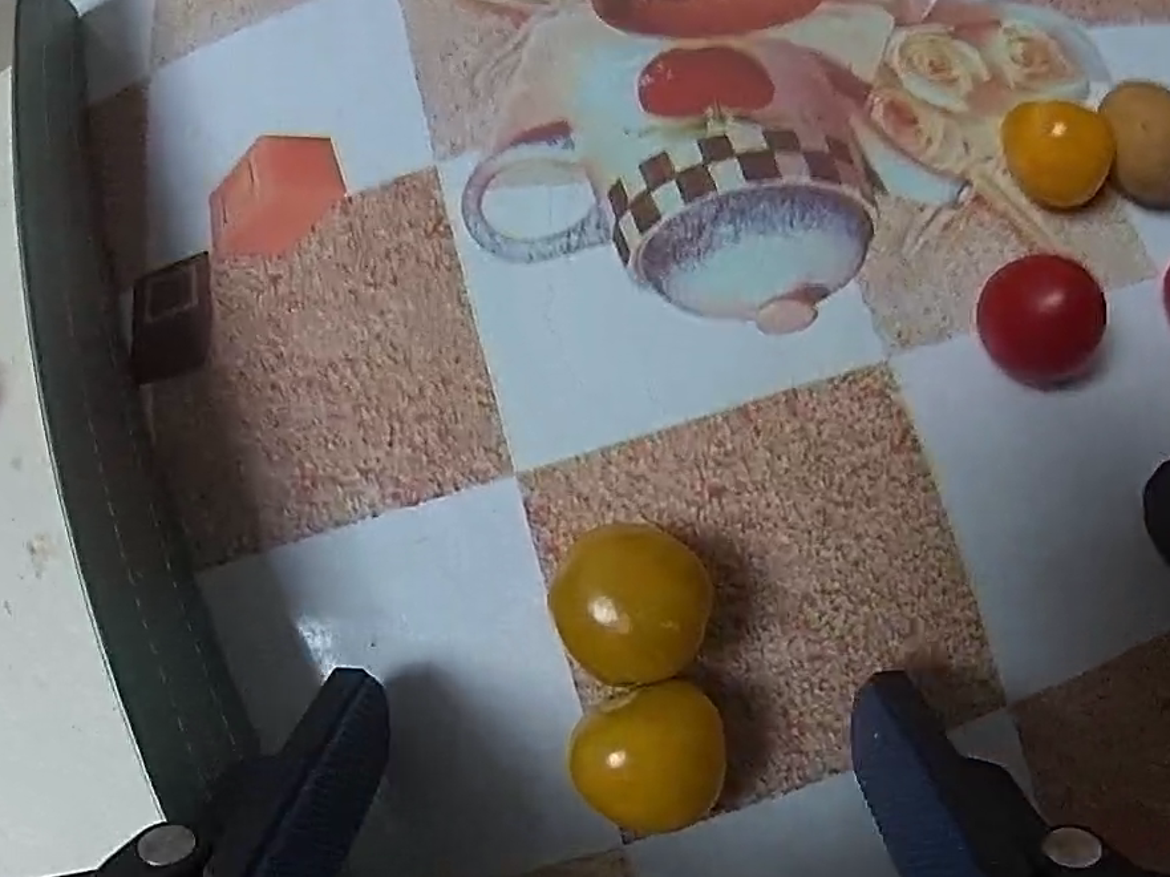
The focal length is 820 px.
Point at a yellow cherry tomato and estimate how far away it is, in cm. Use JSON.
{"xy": [647, 755], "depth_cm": 10.2}
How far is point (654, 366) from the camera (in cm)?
13.5
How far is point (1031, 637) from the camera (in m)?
0.120
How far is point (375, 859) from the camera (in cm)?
11.8
